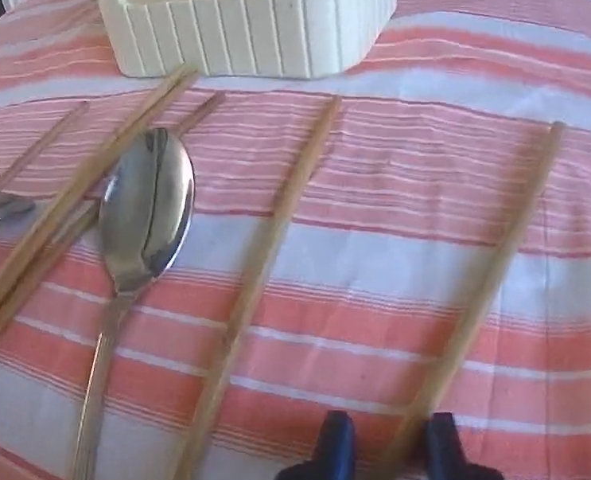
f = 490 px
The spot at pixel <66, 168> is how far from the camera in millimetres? Approximately 225 mm
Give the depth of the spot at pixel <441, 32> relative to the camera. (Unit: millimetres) Approximately 262 mm
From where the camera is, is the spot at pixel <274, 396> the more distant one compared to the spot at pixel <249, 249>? No
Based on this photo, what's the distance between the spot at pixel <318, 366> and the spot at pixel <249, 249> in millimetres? Approximately 52 mm
